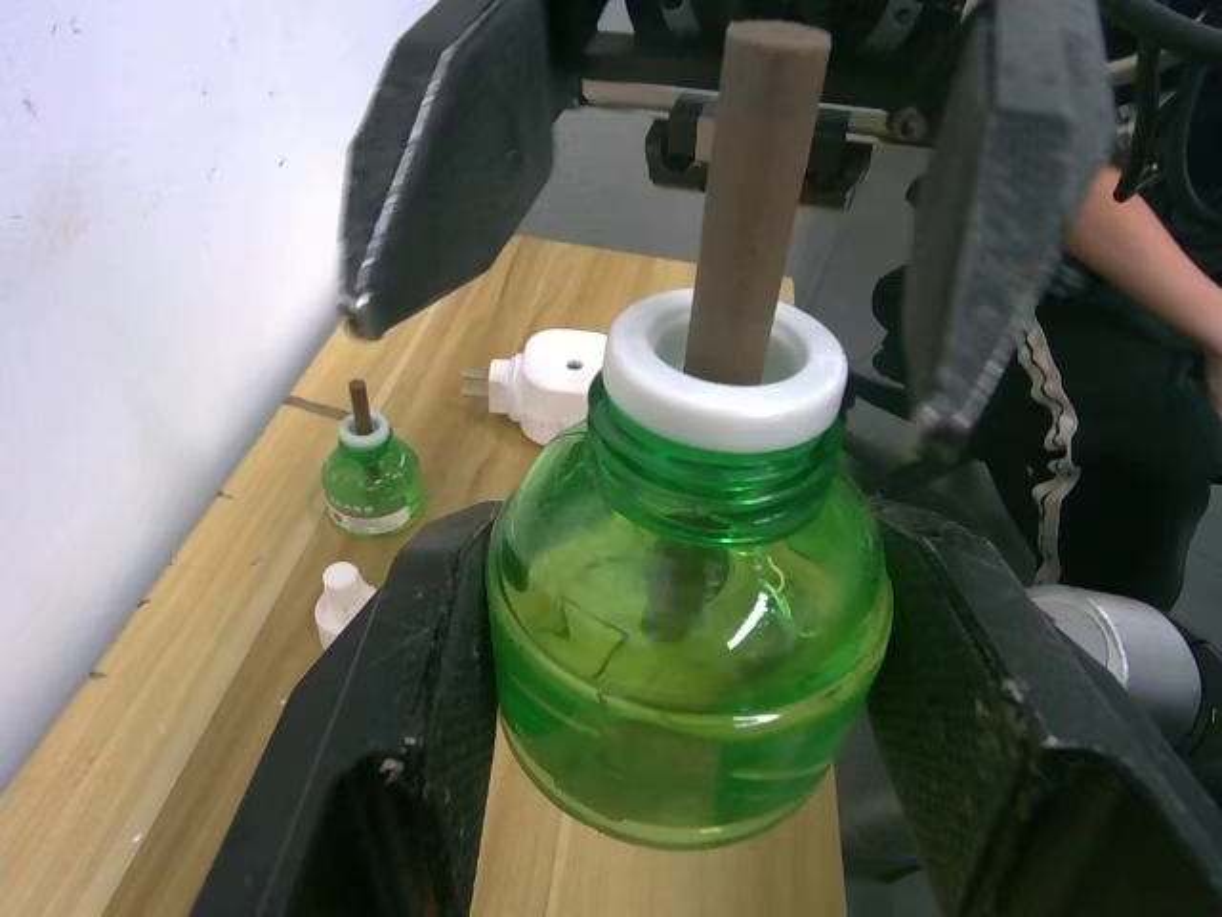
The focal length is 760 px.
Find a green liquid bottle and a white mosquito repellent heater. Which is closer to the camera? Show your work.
Green liquid bottle: pixel (690, 650), depth: about 6.8 cm
White mosquito repellent heater: pixel (556, 377), depth: about 36.1 cm
Compare the depths: 6.8 < 36.1
Closer to the camera: green liquid bottle
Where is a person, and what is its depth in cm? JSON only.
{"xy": [1129, 365], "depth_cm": 87.4}
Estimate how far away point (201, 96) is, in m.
0.311
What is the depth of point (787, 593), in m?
0.070
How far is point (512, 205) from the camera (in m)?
0.099
